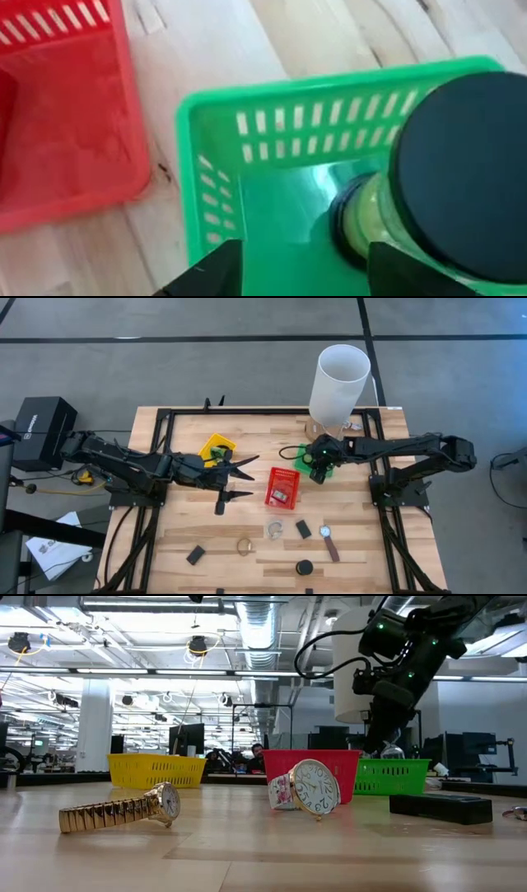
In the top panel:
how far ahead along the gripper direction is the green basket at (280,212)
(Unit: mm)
71

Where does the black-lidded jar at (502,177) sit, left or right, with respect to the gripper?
right

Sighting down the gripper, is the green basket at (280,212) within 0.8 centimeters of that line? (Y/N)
N

